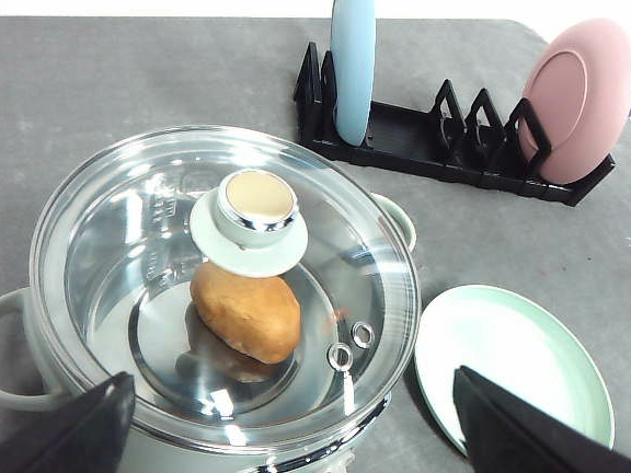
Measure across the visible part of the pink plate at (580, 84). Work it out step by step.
Real size ≈ 17.1 cm
Opposite edges: (568, 28), (597, 164)
Apparent size = √((597 - 568)² + (164 - 28)²) = 139 px
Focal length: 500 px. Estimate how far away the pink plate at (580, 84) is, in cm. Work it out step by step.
Depth = focal length × real size / apparent size = 500 × 17.1 / 139 = 61.5 cm
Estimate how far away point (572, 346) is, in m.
0.525
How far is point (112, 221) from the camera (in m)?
0.348
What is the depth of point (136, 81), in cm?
62.1
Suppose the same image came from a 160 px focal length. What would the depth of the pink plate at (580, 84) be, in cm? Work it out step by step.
Depth = focal length × real size / apparent size = 160 × 17.1 / 139 = 19.7 cm
